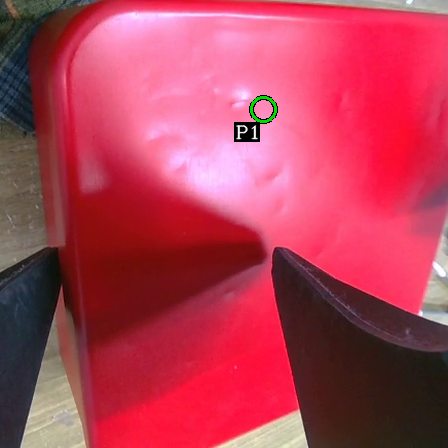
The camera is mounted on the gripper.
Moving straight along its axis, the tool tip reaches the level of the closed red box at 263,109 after 0.8 inches.
